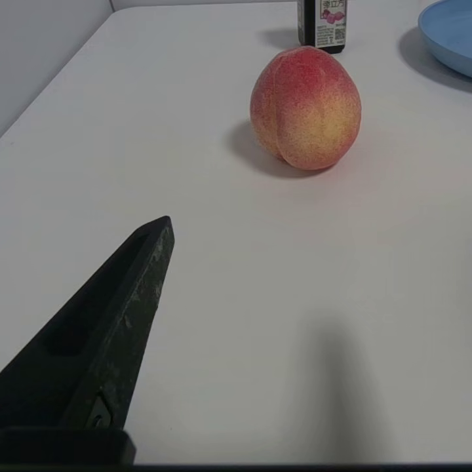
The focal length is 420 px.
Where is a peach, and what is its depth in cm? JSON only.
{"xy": [306, 97], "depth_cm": 24.3}
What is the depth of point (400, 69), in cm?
39.8
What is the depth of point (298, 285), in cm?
22.2
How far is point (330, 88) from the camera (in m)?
0.25
